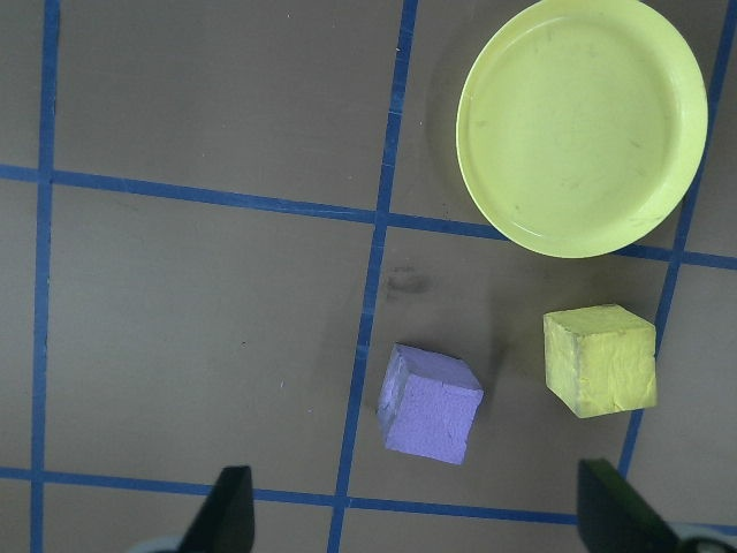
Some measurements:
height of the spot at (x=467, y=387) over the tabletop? Its height is 6 cm.
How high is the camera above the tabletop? It's 40 cm up.
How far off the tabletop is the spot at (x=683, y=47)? It's 2 cm up.
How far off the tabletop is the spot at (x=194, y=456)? It's 0 cm up.
